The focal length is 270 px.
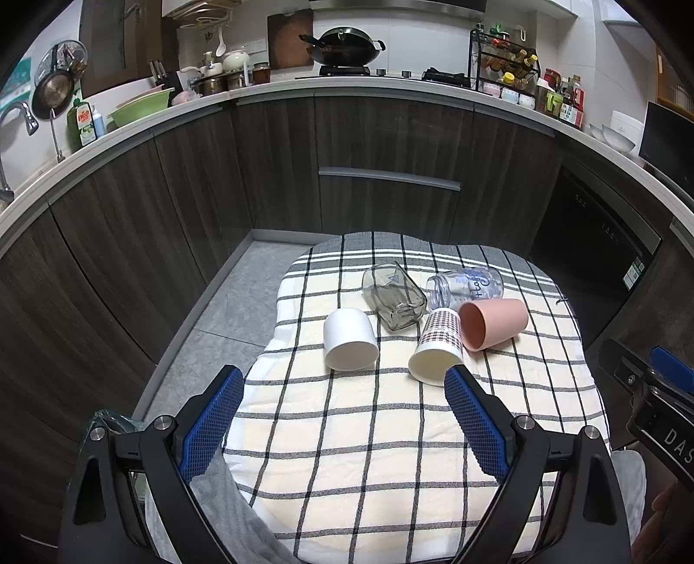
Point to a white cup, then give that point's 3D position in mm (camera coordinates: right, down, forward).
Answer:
[350,339], at (7, 53, 309)

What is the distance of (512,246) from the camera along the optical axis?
107.1 cm

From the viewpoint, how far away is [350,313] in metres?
0.345

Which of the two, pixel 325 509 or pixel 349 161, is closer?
pixel 325 509

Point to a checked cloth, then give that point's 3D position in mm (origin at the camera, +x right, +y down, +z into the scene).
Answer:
[369,469], at (29, 202, 259)

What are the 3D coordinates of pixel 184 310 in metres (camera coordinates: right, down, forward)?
(-0.628, 0.063, 0.914)

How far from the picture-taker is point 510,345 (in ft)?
1.221

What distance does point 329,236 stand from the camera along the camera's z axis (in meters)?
1.283

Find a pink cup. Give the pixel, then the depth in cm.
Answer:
[493, 323], 32.8 cm

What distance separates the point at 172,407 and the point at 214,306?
0.490 metres

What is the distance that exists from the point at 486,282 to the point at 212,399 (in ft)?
1.342

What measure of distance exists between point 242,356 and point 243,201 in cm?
75.9

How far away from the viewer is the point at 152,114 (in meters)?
0.498

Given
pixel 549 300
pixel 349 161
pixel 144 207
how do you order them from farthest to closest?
pixel 349 161, pixel 144 207, pixel 549 300

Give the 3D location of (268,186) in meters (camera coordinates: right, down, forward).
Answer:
(-0.358, -0.507, 1.147)

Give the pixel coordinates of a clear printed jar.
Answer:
(465, 287)

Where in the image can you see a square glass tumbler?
[394, 296]

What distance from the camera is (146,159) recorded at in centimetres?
56.2

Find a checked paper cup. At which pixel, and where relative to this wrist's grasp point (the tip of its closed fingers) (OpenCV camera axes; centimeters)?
[437, 350], offset (11.0, 3.2, 16.6)

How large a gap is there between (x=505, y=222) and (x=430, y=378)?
1.001 metres

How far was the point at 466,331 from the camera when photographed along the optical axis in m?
0.378

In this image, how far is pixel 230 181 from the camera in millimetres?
1049

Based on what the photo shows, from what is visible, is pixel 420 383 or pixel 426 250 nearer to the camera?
pixel 420 383
